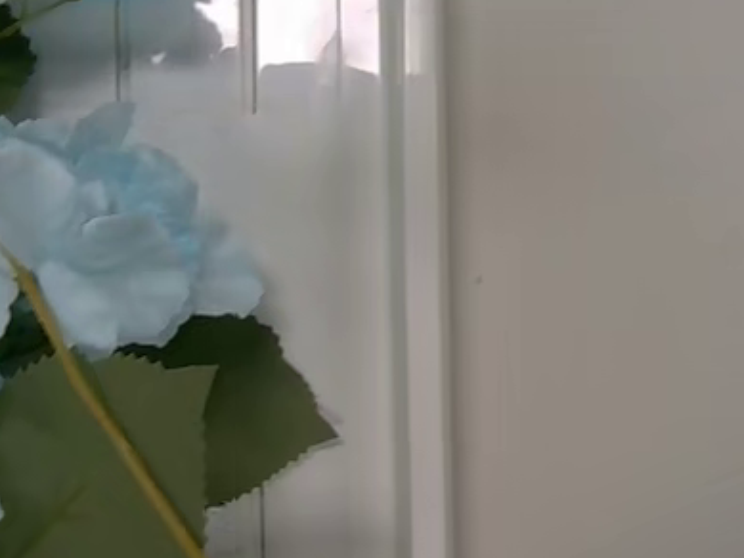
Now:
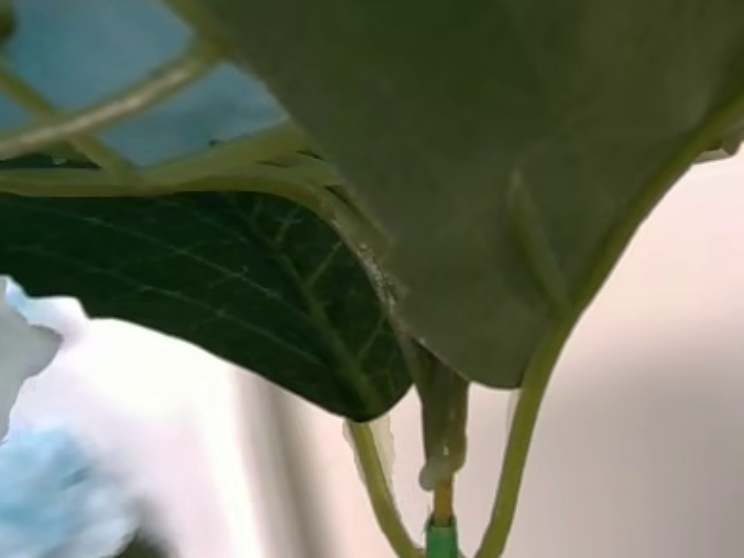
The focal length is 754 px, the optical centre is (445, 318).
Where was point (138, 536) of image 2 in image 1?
[253, 310]
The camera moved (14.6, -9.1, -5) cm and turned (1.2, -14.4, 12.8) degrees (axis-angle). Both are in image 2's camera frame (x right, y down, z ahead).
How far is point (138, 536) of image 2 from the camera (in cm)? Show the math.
In image 1: (253, 310)
Lens distortion: small
Without the rotation = (253, 310) rotated by (-1.2, 14.4, -12.8) degrees = (450, 346)
Shift in x = 450 - 138 = 312 px
Pixels from centre = 450 - 445 = 5 px
Depth = (focal length * move right - pixels from centre * move ahead) / shift = (754 * 14.6 - 5 * (-5)) / 312 = (11008.4 - (-25)) / 312 = 11033.4 / 312 = 35.4 cm
